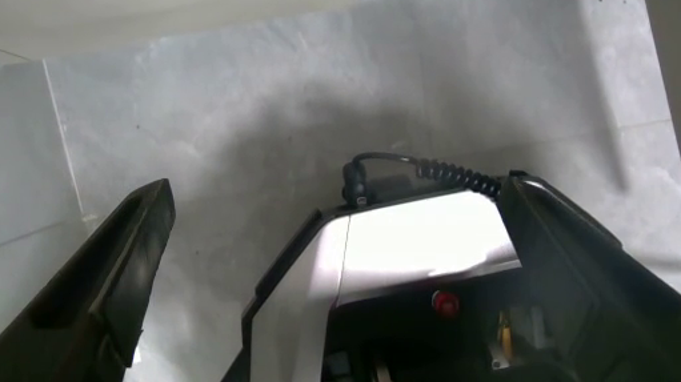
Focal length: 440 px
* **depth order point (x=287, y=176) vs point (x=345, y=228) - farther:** Point (x=287, y=176)
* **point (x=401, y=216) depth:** 457 mm
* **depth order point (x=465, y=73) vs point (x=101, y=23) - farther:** Point (x=465, y=73)
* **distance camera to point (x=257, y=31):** 641 mm
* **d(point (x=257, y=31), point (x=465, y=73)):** 323 mm
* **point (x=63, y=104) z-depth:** 617 mm
